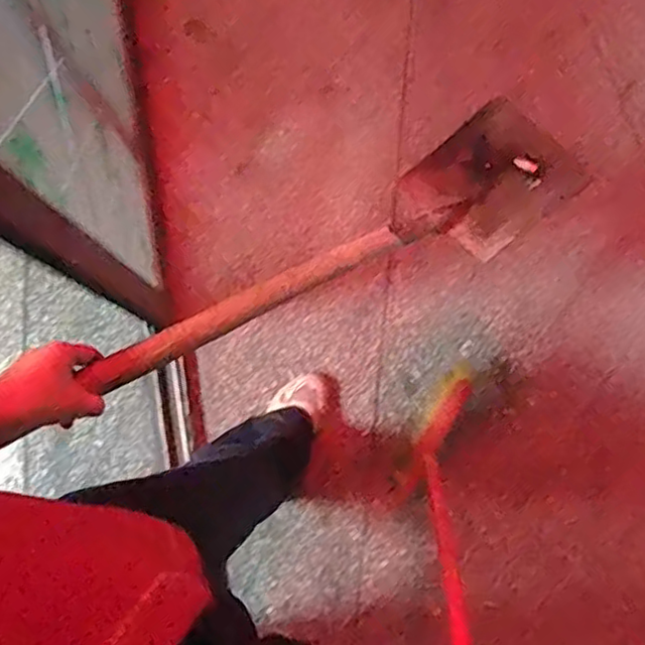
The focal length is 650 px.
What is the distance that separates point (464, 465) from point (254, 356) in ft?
1.520

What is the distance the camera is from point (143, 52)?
1344 millimetres

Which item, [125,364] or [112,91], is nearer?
[125,364]

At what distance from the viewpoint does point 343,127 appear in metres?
1.373

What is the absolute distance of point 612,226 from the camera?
4.374 ft

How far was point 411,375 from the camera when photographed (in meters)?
1.286

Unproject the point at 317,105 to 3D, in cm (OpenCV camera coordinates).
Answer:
(-1.0, -46.7, 138.3)

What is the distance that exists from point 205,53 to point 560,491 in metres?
1.160

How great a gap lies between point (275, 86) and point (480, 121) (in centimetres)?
63.3

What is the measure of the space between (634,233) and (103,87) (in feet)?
3.464

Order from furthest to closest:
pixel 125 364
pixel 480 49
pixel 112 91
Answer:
1. pixel 480 49
2. pixel 112 91
3. pixel 125 364

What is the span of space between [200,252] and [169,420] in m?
0.344

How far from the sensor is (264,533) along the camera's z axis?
1.244m

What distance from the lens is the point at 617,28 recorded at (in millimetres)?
1425

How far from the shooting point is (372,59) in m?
1.400

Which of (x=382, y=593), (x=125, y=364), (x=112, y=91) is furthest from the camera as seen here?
(x=382, y=593)

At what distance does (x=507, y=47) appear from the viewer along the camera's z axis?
55.27 inches

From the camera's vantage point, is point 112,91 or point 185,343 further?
point 112,91

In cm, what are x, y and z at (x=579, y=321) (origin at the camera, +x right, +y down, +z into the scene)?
(51.3, -0.1, 130.1)

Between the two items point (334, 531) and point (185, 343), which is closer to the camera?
point (185, 343)

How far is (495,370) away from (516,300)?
0.145m

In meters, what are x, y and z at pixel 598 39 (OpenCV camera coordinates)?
(0.606, -0.621, 1.420)

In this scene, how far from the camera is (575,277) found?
1313 mm
